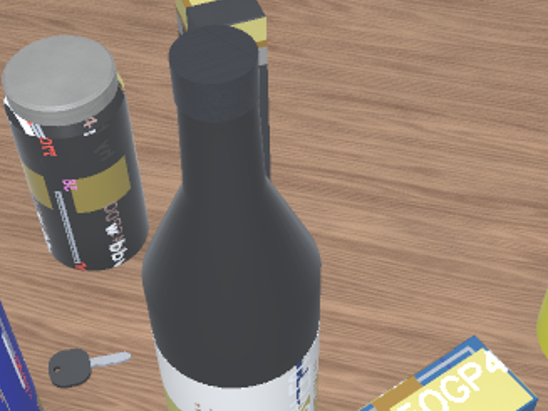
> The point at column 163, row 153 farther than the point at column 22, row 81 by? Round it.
approx. 17cm
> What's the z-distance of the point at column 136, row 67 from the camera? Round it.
approx. 78cm
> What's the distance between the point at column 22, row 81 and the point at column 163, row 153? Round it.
approx. 18cm
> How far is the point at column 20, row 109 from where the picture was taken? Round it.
approx. 55cm
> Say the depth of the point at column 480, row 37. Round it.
approx. 80cm
